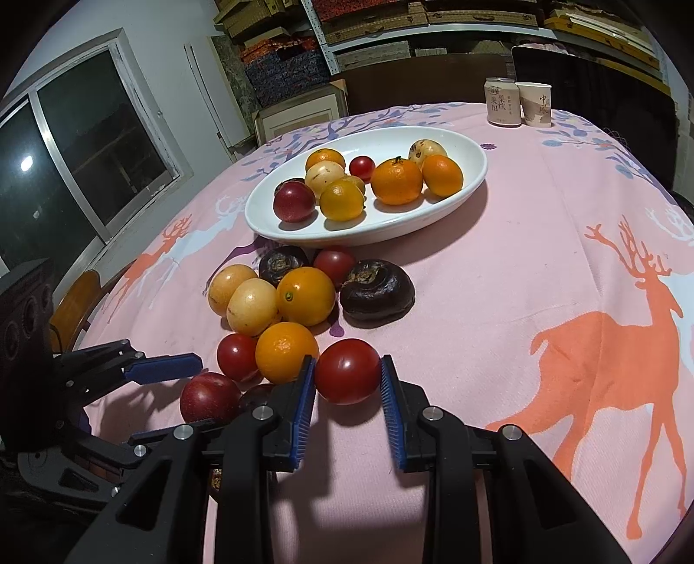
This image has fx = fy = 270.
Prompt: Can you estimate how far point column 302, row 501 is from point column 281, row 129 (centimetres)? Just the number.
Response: 168.8

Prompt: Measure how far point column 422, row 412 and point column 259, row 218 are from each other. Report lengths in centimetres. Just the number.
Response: 23.7

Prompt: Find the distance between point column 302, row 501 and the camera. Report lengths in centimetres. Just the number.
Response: 10.0

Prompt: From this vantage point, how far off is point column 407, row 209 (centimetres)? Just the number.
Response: 21.8

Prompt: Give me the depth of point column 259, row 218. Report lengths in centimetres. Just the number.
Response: 25.2

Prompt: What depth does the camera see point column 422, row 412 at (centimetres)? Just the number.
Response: 7.9

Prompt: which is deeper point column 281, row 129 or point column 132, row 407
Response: point column 281, row 129

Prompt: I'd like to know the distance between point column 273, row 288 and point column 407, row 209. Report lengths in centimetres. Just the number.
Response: 13.1

